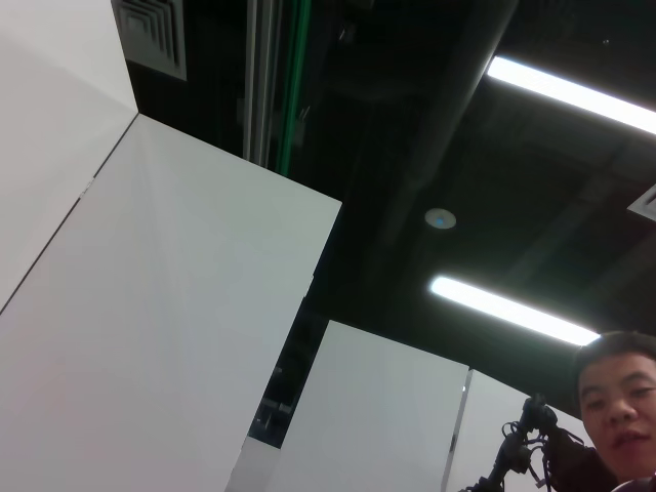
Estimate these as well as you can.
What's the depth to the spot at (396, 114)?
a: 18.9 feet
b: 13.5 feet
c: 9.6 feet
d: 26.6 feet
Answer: c: 9.6 feet
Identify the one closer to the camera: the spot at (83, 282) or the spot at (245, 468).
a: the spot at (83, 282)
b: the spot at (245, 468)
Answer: a: the spot at (83, 282)
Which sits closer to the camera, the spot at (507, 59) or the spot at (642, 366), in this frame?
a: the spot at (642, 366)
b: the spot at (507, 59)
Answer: a: the spot at (642, 366)
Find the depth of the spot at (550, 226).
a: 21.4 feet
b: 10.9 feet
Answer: b: 10.9 feet
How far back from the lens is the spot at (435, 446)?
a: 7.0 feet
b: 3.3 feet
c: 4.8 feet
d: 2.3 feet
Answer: c: 4.8 feet
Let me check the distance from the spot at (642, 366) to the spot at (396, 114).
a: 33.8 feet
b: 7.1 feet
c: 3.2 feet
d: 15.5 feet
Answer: b: 7.1 feet
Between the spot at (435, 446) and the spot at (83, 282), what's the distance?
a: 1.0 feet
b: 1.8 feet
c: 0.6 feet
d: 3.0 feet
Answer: d: 3.0 feet
